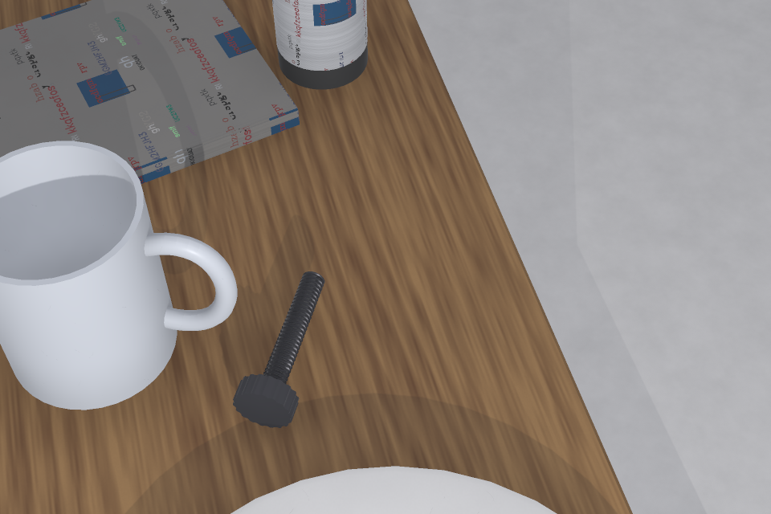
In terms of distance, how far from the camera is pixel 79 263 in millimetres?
590

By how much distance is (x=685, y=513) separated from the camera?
1500mm

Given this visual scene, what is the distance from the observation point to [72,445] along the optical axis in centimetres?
54.0

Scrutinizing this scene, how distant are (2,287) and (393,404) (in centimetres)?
18.7

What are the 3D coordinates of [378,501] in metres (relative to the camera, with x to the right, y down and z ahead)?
(-0.003, 0.106, 0.503)

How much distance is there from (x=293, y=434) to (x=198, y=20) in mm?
289

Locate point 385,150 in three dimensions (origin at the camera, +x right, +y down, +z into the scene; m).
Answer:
(0.000, -0.060, 0.656)

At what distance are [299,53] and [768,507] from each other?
1.091 metres

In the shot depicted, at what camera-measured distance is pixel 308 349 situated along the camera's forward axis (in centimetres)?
57.3

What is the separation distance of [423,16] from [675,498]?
1.008 meters

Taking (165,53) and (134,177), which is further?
(165,53)

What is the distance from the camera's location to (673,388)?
1.617 meters

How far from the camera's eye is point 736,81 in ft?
6.558

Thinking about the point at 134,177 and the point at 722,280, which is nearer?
the point at 134,177

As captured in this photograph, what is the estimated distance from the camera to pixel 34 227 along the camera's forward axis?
0.558 meters

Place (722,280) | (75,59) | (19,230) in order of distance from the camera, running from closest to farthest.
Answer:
(19,230)
(75,59)
(722,280)

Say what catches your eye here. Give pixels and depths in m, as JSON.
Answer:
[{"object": "bolt", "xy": [271, 388], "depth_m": 0.527}]

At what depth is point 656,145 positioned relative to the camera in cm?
190.6
